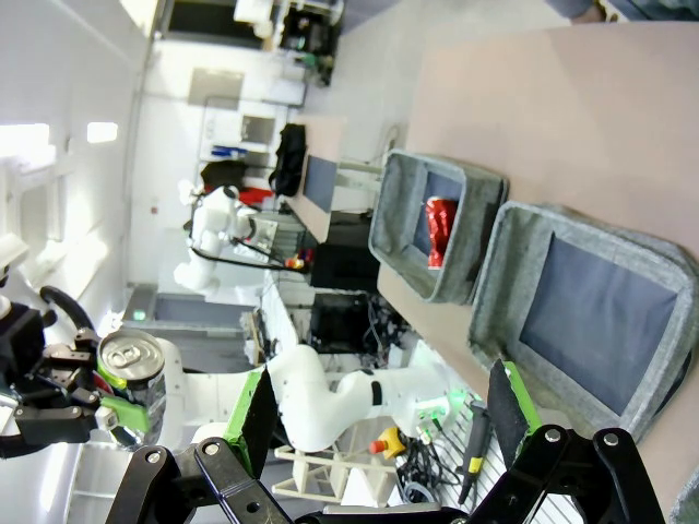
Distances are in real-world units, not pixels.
Measure how far the spot at pixel [273, 331] and the spot at pixel [500, 63] are from each other. approximately 2.04 metres
Estimate depth: the spot at pixel [185, 51]. approximately 4.73 metres
How far is the spot at pixel [336, 356] located from the spot at pixel [185, 51]? approximately 4.65 metres
Estimate the distance between the camera and the spot at pixel [336, 356]. approximately 3.07 metres
What's the camera-distance offset of the spot at pixel [11, 219] beyond the spot at pixel [500, 63]? approximately 1.36 metres
